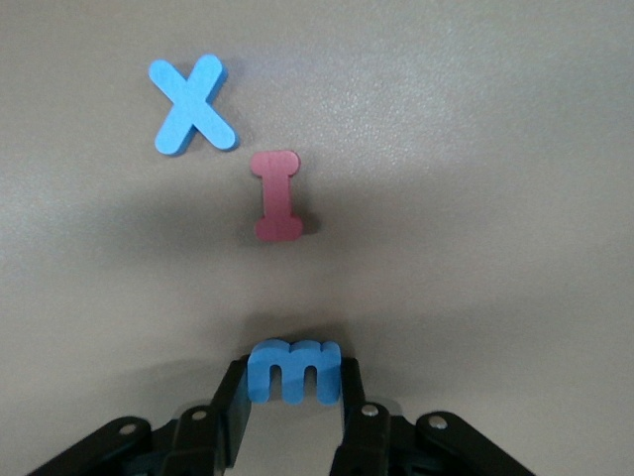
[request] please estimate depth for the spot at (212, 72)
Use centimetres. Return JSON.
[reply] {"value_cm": 12.8}
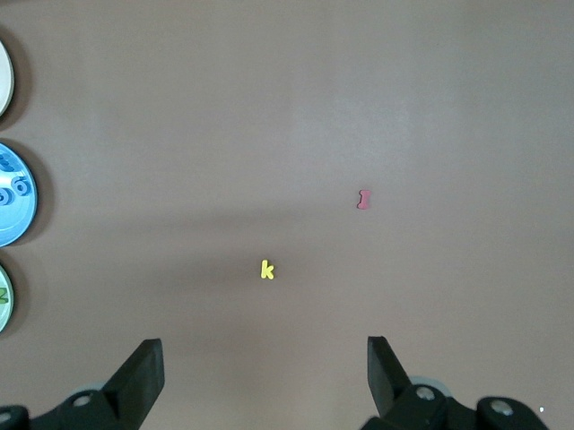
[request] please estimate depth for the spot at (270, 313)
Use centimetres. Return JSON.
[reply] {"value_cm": 64.0}
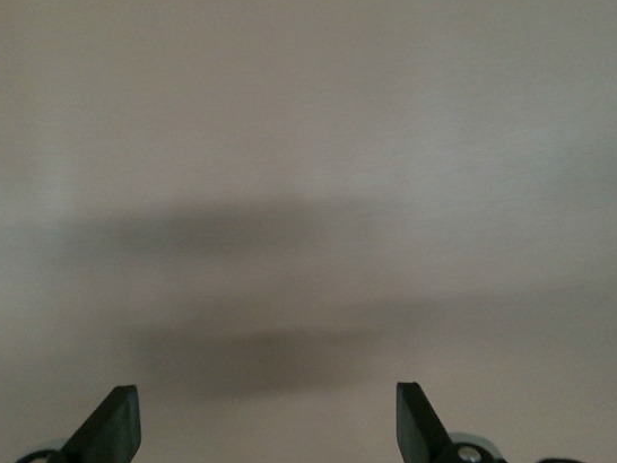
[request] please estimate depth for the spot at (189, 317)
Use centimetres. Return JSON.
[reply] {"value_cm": 25.9}
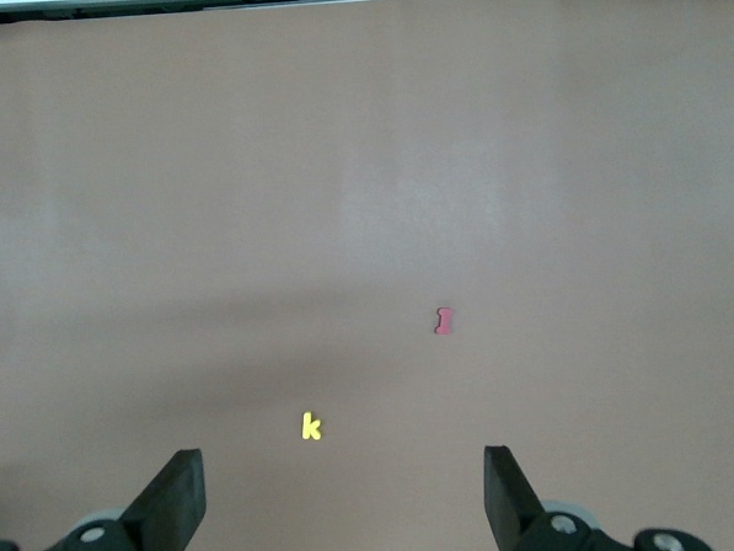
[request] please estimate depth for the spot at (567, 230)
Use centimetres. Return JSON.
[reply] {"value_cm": 58.7}
